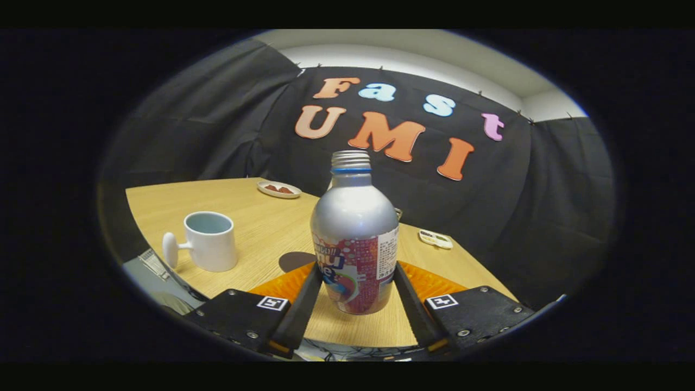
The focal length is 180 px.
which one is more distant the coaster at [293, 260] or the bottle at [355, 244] The coaster
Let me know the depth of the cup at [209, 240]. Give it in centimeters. 15.5 centimeters
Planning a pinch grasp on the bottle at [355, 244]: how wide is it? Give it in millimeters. 62 millimeters
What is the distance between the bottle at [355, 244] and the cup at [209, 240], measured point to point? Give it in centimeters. 18.9 centimeters
